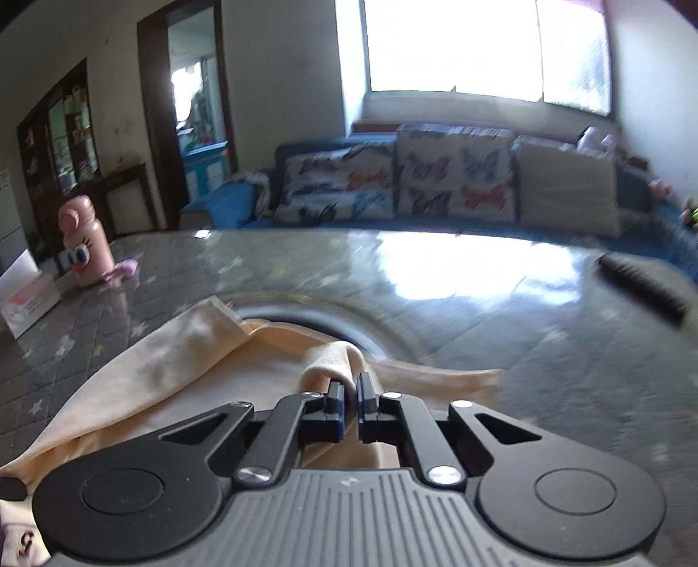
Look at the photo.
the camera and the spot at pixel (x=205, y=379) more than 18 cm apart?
Yep.
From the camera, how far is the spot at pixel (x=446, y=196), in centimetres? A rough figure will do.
It's 150 cm away.
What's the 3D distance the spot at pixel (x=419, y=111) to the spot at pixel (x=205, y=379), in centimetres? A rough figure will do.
About 242 cm apart.
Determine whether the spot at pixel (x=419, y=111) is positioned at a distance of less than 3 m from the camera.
Yep.
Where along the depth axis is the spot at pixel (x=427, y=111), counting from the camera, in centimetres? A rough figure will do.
I'd say 204 cm.
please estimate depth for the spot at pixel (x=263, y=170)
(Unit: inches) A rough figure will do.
About 71 in.
